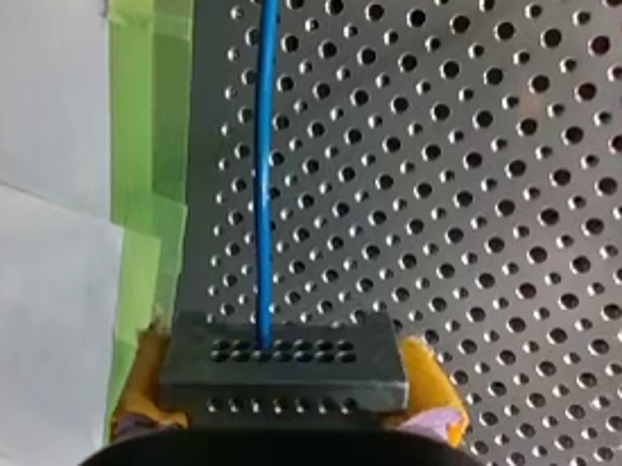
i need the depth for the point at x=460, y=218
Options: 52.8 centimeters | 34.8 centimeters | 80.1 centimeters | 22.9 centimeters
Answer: 34.8 centimeters
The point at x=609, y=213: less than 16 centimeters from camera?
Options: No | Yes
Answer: No
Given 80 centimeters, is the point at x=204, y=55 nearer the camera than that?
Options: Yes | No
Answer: Yes
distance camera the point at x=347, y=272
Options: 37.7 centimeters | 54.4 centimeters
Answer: 37.7 centimeters
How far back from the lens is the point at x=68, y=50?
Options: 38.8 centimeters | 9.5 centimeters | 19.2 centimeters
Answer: 38.8 centimeters
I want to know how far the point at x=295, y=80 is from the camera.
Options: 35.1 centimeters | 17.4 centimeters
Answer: 35.1 centimeters
